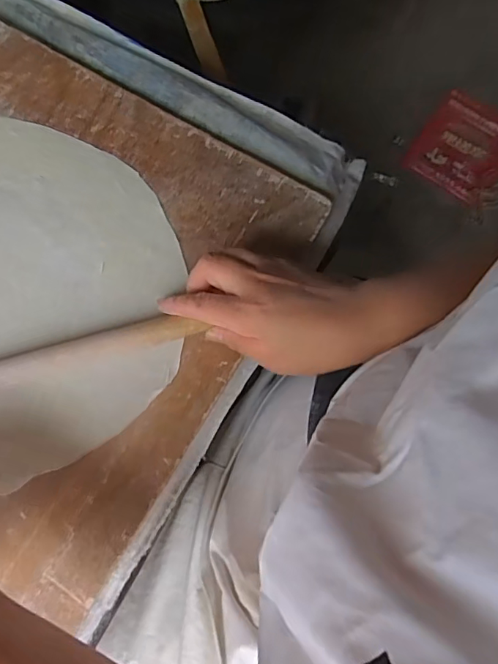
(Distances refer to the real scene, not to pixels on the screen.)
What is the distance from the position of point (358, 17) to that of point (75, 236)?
1142mm

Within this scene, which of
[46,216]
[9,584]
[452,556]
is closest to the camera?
[452,556]

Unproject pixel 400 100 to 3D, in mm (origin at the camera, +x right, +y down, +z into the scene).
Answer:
(361, -575, 1260)

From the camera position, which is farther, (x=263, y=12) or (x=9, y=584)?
(x=263, y=12)

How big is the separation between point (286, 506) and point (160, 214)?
25.8 centimetres

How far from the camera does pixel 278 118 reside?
48.3cm

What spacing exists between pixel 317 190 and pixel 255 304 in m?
0.16

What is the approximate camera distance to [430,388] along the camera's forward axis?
0.733 feet

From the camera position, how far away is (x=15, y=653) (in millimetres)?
232

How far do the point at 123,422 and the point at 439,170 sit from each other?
1071 millimetres

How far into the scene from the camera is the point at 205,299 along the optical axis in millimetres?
348

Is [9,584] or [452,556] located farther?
[9,584]

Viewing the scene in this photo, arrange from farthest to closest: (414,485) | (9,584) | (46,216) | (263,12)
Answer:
(263,12) > (46,216) > (9,584) > (414,485)

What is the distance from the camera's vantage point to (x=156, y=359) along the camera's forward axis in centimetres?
37.4

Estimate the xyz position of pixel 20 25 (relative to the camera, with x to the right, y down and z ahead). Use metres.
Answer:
(-0.226, -0.302, 0.445)

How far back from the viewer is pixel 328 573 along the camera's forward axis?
0.20 metres

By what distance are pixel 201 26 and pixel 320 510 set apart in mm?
602

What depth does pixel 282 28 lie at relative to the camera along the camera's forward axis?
120.2 centimetres

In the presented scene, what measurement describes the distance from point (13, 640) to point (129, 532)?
112 millimetres

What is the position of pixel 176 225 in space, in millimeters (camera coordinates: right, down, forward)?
(-62, -90, 406)

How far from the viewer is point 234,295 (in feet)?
1.14

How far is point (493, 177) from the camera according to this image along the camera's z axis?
119.9 cm
